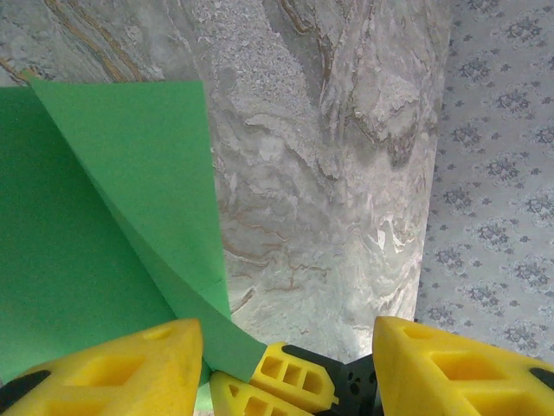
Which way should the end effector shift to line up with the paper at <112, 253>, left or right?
Left
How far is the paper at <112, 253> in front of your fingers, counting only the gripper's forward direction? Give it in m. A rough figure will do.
0.04 meters
